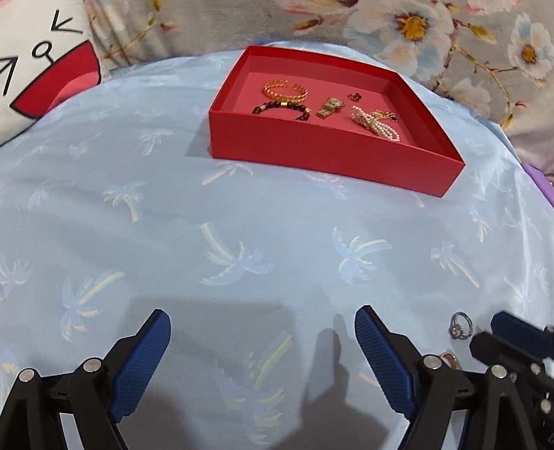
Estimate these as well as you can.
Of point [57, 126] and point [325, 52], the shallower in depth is point [57, 126].
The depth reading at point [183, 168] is 0.210m.
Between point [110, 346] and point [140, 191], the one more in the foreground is point [110, 346].
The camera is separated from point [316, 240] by 0.173m.
